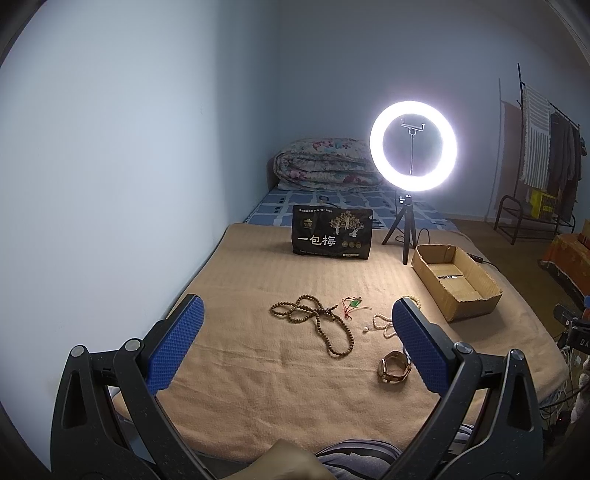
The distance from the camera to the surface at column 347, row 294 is 51.7cm.
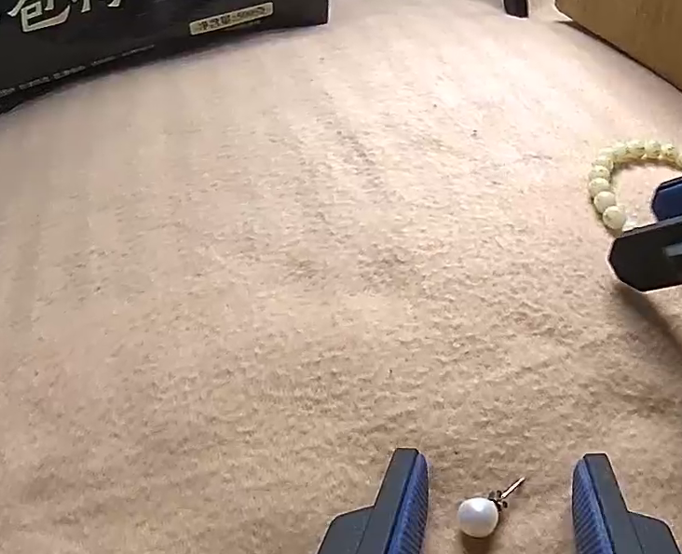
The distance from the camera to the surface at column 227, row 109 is 24.3cm.
